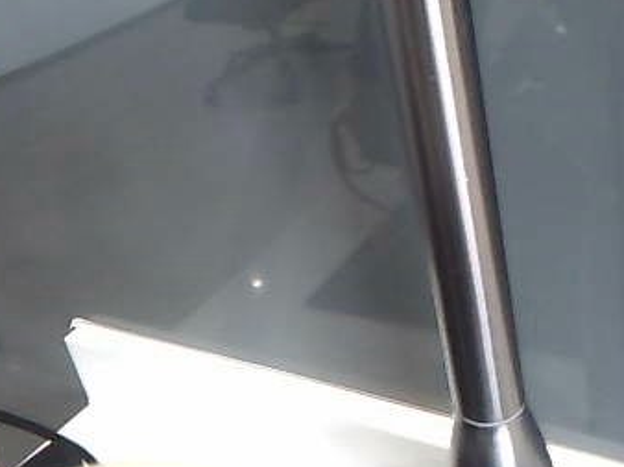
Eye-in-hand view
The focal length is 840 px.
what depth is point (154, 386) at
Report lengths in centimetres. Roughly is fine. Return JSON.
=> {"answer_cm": 52}
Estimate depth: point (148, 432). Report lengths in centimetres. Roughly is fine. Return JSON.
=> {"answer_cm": 53}
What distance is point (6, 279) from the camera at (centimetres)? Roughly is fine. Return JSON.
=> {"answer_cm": 59}
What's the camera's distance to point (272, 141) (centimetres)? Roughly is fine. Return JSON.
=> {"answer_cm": 38}
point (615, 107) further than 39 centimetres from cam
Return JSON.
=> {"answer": false}
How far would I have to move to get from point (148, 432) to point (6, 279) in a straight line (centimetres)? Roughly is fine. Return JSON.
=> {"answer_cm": 15}
